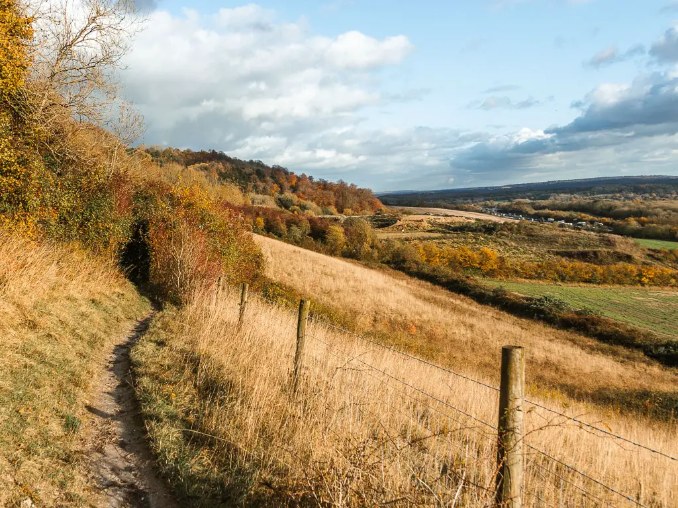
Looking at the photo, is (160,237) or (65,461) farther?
(160,237)

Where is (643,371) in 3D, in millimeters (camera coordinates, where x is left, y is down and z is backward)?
(-16520, 6382, -20516)

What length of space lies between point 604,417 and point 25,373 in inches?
618

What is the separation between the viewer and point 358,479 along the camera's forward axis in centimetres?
328

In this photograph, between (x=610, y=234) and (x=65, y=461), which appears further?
(x=610, y=234)

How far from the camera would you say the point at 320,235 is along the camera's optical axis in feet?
178

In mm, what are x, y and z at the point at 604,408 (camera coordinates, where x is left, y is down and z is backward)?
(-10385, 6055, -14797)

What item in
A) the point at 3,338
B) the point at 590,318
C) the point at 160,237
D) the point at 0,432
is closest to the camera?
the point at 0,432

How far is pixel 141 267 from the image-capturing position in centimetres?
1831

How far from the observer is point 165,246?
15.7 m

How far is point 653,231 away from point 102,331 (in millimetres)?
94620

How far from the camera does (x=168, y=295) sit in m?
14.4

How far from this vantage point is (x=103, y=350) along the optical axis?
25.6ft

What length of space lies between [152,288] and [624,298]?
43743mm

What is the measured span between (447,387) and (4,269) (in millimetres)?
9055

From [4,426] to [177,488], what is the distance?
2014 millimetres

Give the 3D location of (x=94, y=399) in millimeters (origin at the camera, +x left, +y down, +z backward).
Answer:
(3675, 2193, -5676)

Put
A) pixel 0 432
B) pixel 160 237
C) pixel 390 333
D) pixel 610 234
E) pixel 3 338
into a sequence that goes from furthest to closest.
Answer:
pixel 610 234 > pixel 390 333 > pixel 160 237 > pixel 3 338 > pixel 0 432

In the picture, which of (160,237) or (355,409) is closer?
(355,409)

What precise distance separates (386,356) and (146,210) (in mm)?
15945

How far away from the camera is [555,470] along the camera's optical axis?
4.97 metres

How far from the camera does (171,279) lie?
1409cm

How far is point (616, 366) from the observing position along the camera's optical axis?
20.8 metres
